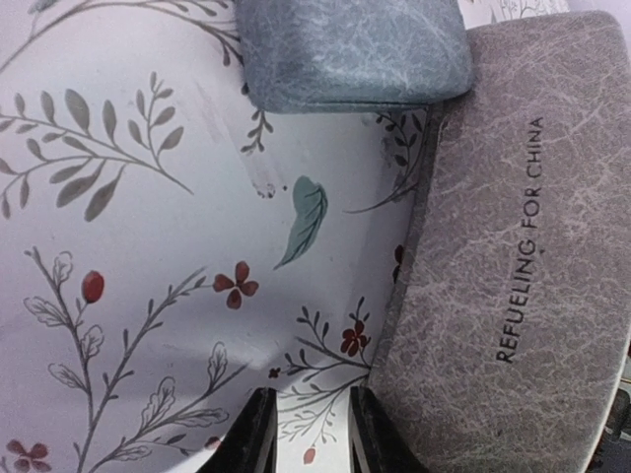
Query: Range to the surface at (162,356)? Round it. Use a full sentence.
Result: The surface at (162,356) is at a depth of 8cm.
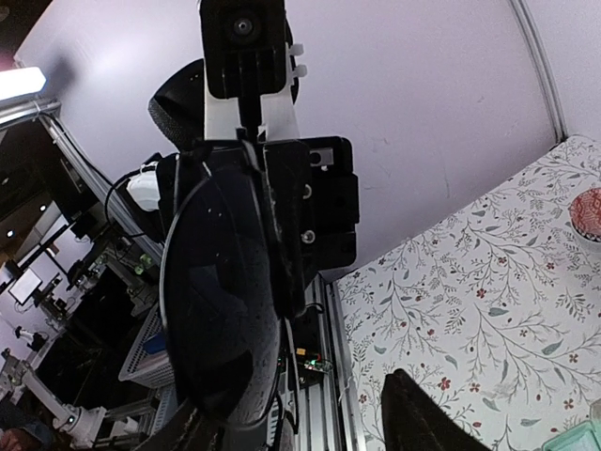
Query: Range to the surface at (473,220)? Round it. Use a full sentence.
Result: The surface at (473,220) is at a depth of 59cm.
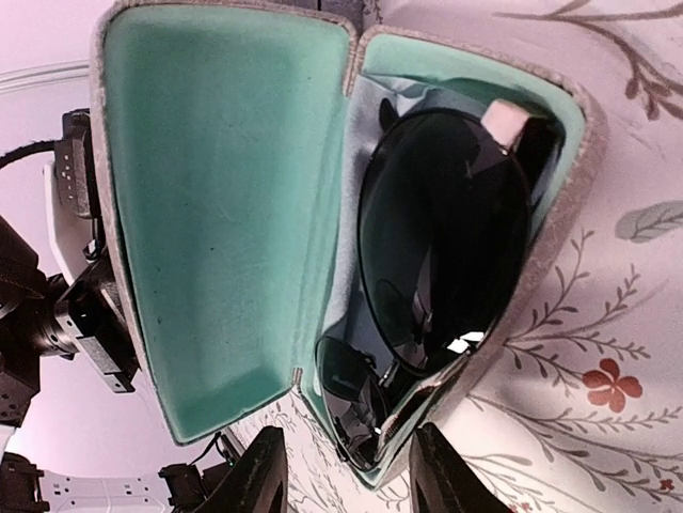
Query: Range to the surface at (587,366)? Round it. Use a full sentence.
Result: The surface at (587,366) is at a depth of 7cm.
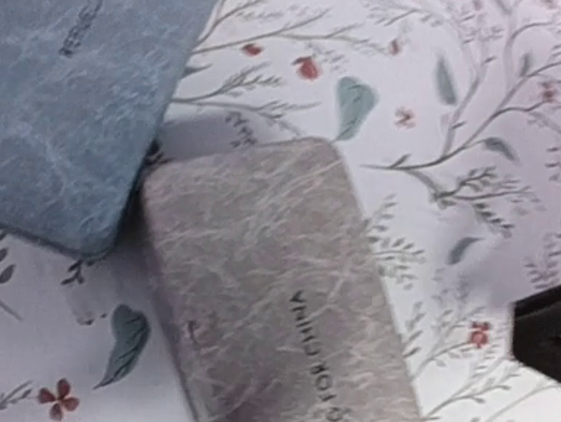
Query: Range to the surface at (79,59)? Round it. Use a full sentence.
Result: The surface at (79,59) is at a depth of 13cm.
